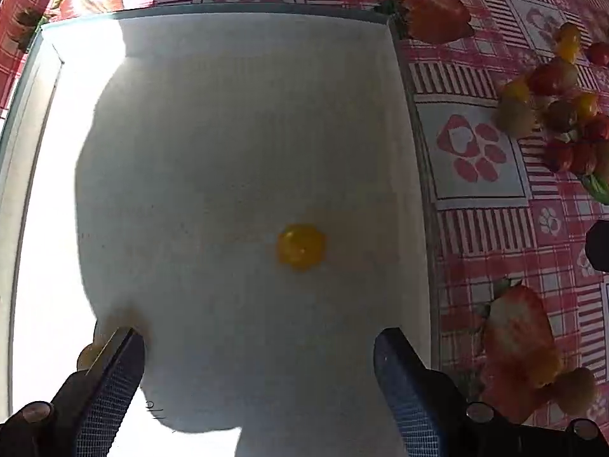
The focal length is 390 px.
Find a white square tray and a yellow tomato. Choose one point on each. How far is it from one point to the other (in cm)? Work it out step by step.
White square tray: at (408, 127), depth ≈ 18.2 cm
Yellow tomato: at (301, 246), depth ≈ 17.0 cm
Difference in the image plane ≈ 8.1 cm
Depth difference = 18.2 - 17.0 = 1.2 cm
Total distance = sqrt(difference in the image plane^2 + depth difference^2) = sqrt(8.1^2 + 1.2^2) = 8.2 cm
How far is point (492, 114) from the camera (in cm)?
21.0
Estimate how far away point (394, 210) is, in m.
0.190
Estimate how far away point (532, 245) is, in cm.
18.7
